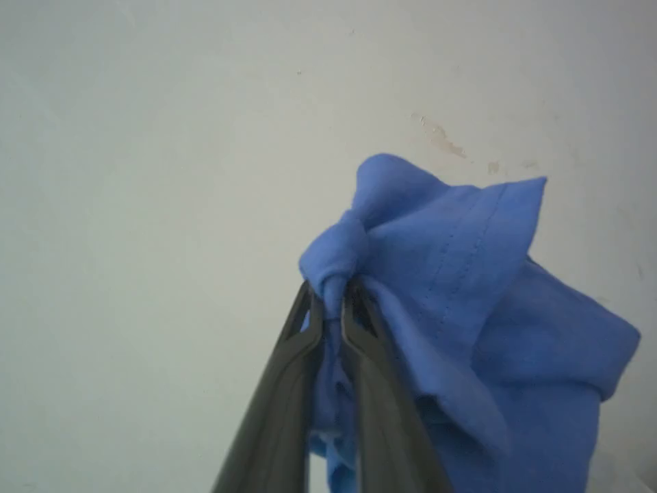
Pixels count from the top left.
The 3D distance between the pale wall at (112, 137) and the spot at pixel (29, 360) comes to 15.8 inches.
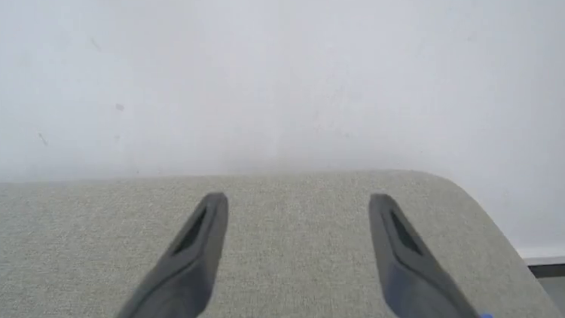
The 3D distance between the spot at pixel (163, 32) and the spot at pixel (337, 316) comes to 14.7 inches.
